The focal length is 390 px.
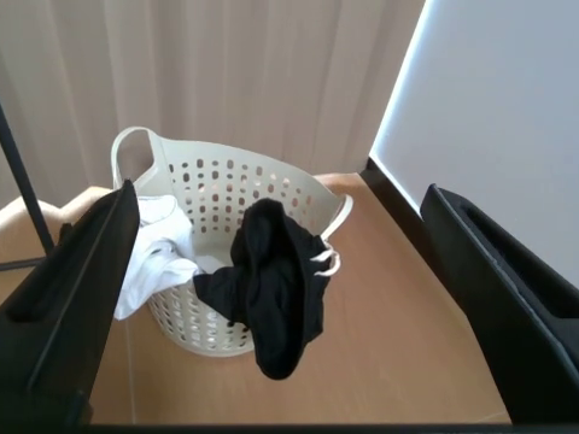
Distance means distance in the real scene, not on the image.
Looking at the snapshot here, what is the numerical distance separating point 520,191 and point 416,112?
1.258 feet

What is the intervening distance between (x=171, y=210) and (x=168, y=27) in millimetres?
469

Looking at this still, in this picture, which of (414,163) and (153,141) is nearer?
(153,141)

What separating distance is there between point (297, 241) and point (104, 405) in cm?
53.3

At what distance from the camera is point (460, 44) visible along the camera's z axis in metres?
0.975

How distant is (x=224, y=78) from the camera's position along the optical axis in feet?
3.332

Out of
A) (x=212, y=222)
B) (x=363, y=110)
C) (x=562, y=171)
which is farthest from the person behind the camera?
(x=363, y=110)

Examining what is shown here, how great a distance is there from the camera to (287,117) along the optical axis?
1179 millimetres

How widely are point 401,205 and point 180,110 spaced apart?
73.1cm

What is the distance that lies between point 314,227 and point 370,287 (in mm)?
340

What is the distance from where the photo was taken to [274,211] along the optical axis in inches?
24.15

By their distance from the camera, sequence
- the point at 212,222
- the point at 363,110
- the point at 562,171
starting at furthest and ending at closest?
the point at 363,110
the point at 212,222
the point at 562,171

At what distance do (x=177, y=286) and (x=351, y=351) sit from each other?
0.492 m

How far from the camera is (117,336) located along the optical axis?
0.851 meters

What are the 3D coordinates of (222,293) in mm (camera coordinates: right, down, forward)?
(-102, 116, 587)

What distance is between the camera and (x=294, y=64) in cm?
105.8

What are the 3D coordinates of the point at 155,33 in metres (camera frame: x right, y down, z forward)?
(-0.314, -0.430, 0.888)

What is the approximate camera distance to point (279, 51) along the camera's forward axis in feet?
3.327

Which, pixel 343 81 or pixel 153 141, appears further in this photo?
pixel 343 81

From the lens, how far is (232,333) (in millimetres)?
746

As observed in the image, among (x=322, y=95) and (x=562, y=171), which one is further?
(x=322, y=95)

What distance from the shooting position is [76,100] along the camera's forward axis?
94.3cm

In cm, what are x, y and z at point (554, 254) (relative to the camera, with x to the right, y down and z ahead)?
(52.9, 7.6, 83.4)
